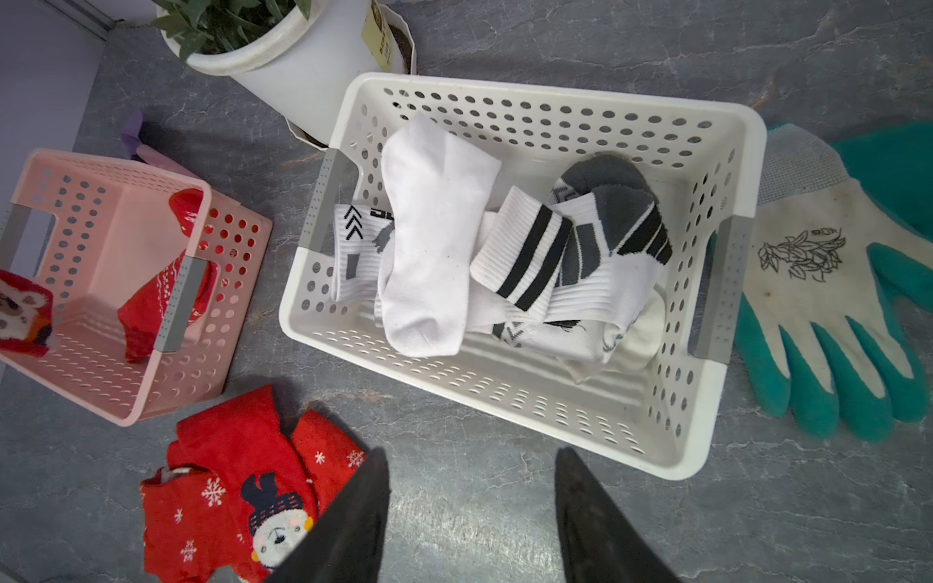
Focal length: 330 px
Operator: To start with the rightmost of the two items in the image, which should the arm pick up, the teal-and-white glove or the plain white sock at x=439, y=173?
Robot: the teal-and-white glove
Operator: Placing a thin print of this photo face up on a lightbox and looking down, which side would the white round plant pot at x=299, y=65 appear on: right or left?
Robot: left
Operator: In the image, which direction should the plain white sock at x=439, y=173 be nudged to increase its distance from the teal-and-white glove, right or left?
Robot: left
